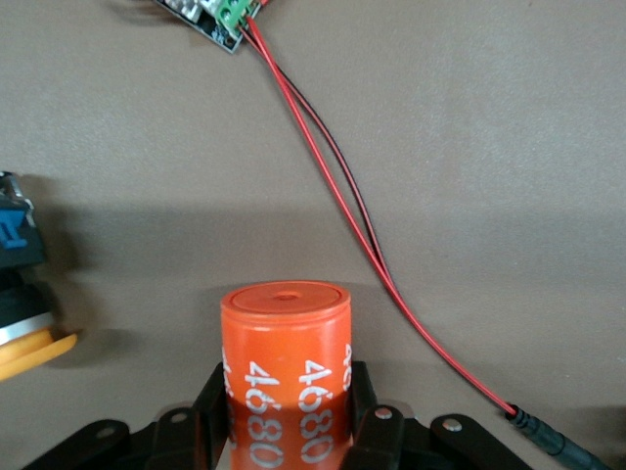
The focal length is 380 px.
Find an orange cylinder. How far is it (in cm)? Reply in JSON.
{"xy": [286, 330], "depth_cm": 11.7}
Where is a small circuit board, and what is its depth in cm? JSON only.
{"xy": [218, 20], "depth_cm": 13.6}
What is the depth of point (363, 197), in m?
0.15
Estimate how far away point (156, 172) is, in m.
0.15
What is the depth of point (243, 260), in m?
0.16
